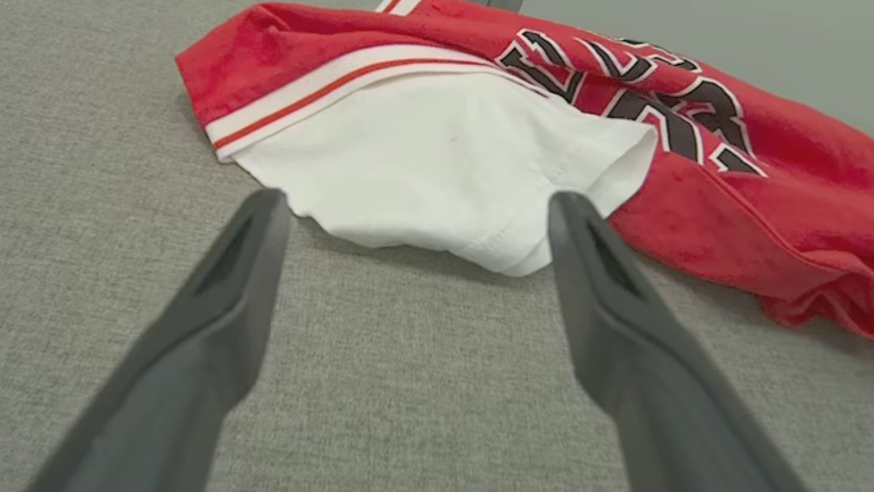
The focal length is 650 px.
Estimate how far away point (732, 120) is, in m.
0.32
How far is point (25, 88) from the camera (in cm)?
26.4
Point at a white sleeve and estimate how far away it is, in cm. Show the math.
Pixel: (451, 165)
Opposite edges: (286, 128), (626, 199)
Apparent span = √((626 - 286)² + (199 - 128)²) = 347 px
True span ≈ 13.5 cm
Depth = focal length · true span / apparent span = 650 · 13.5 / 347 = 25.3 cm
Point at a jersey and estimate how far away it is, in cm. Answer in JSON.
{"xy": [743, 212], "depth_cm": 24.3}
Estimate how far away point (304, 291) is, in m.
0.22
